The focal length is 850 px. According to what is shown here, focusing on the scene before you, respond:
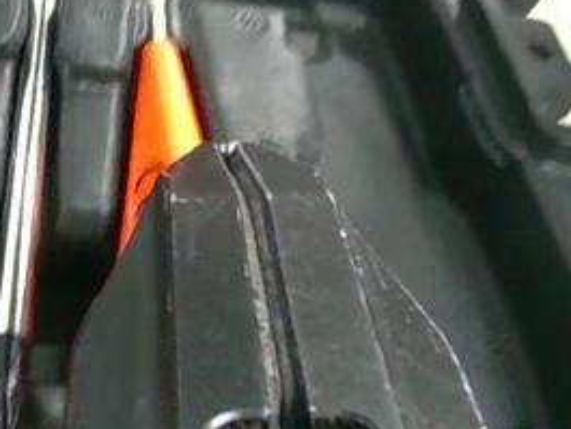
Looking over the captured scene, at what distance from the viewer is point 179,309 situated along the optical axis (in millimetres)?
63

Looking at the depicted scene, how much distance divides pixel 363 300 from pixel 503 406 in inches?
3.02

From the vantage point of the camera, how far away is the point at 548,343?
138 millimetres

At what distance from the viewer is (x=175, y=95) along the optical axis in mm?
128

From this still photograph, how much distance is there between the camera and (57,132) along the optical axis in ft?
0.403

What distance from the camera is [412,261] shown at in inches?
5.85

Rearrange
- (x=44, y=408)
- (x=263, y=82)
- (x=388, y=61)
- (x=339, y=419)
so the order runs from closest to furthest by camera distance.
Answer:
1. (x=339, y=419)
2. (x=44, y=408)
3. (x=263, y=82)
4. (x=388, y=61)

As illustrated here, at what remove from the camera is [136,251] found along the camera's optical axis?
0.240ft

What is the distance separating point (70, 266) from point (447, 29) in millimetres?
88

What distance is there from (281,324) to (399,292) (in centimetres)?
1.2

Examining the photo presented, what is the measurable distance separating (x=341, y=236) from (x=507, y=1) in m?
0.111

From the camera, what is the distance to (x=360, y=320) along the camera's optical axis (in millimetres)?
67

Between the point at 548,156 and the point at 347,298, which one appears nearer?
the point at 347,298

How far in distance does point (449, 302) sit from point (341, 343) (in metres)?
0.085

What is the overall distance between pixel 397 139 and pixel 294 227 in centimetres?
9.6

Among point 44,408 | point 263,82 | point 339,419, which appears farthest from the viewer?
point 263,82

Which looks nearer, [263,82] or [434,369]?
[434,369]

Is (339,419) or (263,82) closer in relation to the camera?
(339,419)

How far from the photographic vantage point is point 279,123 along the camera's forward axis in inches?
5.25

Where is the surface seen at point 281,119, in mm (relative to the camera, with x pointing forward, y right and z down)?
(134, -1, -15)

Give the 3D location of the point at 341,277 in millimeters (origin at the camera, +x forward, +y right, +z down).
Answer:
(70, 4, 5)

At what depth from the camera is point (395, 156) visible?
6.40 inches

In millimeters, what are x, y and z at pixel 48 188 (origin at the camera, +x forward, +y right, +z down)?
(119, -34, -4)
